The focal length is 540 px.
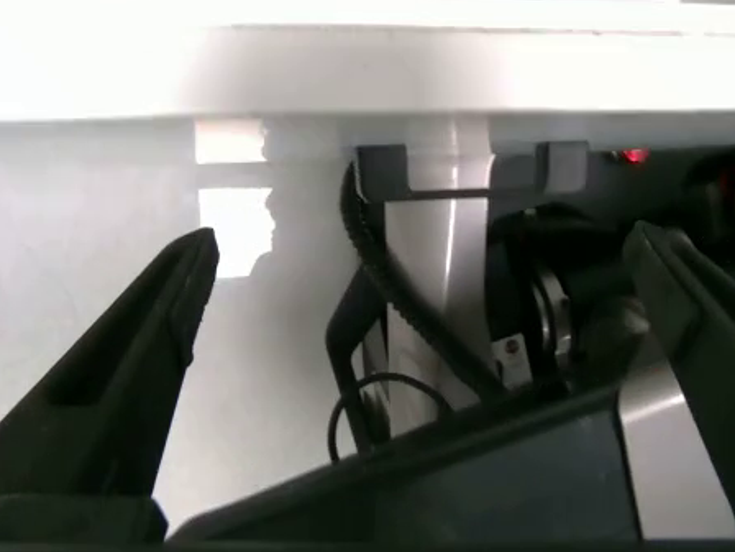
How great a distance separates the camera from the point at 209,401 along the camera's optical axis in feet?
2.40

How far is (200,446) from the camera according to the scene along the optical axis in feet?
2.42

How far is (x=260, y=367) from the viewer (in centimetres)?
73.0

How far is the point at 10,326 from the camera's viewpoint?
2.249 feet

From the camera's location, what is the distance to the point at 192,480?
0.74m

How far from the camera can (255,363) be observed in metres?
0.73

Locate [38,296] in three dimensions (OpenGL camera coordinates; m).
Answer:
(-0.412, -0.026, -0.684)

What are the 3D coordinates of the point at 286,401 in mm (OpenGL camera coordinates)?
(-112, -174, -745)

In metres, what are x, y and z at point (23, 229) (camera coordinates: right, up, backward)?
(-0.415, 0.056, -0.660)

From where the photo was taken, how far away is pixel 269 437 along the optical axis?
2.462ft

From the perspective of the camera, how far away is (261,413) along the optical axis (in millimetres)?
743

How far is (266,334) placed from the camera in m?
0.72
